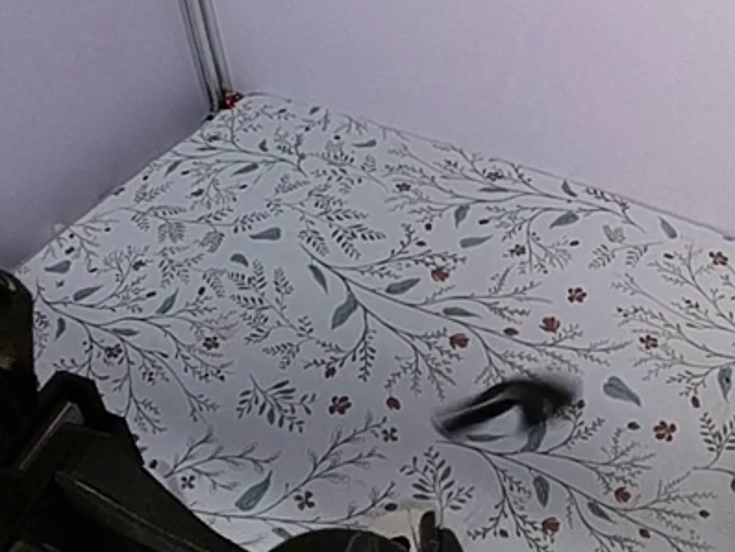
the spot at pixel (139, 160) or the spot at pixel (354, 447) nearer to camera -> The spot at pixel (354, 447).
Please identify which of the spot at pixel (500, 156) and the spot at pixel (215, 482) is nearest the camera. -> The spot at pixel (215, 482).
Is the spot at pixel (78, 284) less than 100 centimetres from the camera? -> Yep.
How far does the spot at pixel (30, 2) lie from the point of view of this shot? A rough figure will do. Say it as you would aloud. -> Fifty-seven centimetres.
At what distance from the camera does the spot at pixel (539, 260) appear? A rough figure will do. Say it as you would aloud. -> Fifty-four centimetres.
